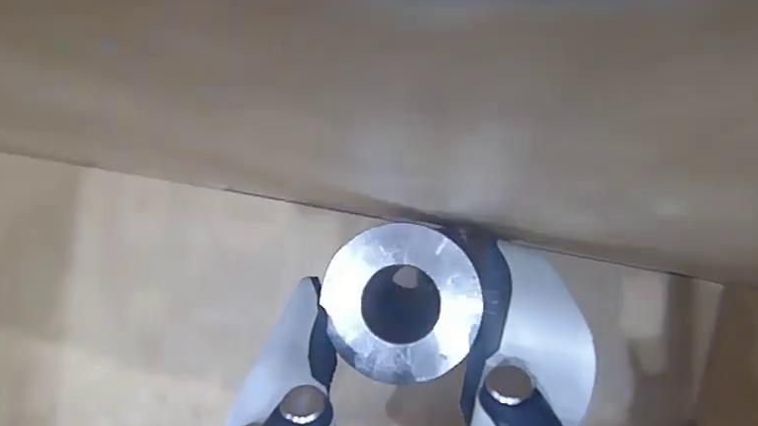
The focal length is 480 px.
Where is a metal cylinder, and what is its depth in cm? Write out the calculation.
Location: (401, 294)
Opposite edges: (382, 225), (424, 381)
Apparent size = √((424 − 382)² + (381 − 225)²) = 162 px
Real size ≈ 3.6 cm
Depth = focal length × real size / apparent size = 480 × 3.6 / 162 = 10.7 cm
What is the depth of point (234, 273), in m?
0.180
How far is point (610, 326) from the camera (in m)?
0.162
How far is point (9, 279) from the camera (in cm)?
19.5
